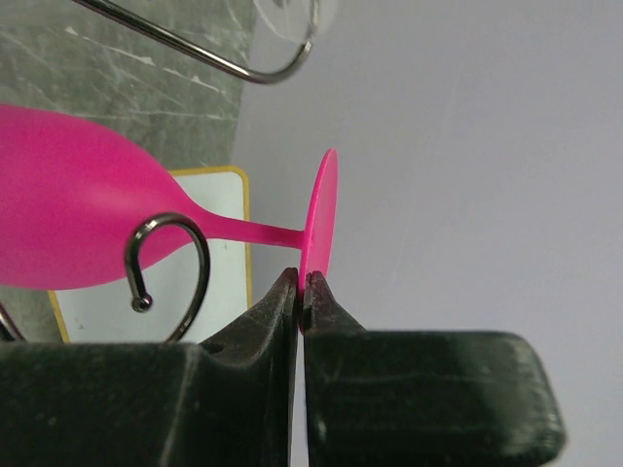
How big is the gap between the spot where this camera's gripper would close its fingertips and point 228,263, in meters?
0.328

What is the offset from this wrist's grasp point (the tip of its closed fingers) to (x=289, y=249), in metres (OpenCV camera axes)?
(-0.039, 0.010, 0.398)

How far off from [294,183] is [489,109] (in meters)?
0.262

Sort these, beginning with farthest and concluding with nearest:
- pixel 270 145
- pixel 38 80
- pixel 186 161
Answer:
1. pixel 270 145
2. pixel 186 161
3. pixel 38 80

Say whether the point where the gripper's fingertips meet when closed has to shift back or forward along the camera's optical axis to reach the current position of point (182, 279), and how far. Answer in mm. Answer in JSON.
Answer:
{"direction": "forward", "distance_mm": 294}

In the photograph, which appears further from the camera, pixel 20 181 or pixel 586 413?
pixel 586 413

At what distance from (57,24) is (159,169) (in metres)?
0.309

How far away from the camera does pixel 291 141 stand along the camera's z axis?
1.774 feet

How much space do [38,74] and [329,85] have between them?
0.321 m

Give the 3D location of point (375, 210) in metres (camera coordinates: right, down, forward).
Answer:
(0.071, -0.025, 0.484)

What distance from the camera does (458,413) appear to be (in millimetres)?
30

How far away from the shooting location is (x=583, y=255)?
37.7 centimetres

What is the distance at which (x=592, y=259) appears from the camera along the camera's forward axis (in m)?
0.374

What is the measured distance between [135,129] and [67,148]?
13.27 inches

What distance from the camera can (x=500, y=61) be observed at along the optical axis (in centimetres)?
41.0

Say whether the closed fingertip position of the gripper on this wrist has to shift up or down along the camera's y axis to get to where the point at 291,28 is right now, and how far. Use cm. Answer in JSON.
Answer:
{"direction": "up", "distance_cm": 8.9}

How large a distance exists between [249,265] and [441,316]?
0.776ft

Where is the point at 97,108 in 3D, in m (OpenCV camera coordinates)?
(-0.236, -0.130, 0.405)

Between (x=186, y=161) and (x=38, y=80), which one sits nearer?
(x=38, y=80)

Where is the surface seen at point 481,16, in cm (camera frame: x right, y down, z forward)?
(17.9, -23.7, 41.8)

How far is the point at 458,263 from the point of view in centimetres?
43.4

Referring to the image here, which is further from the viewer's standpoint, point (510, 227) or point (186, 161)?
point (186, 161)

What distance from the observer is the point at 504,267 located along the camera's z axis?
411 millimetres

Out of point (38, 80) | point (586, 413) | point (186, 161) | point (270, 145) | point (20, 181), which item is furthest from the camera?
point (270, 145)

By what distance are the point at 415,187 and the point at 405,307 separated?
14.6 centimetres

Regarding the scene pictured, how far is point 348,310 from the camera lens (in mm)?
504

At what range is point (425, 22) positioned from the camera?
44.7 centimetres
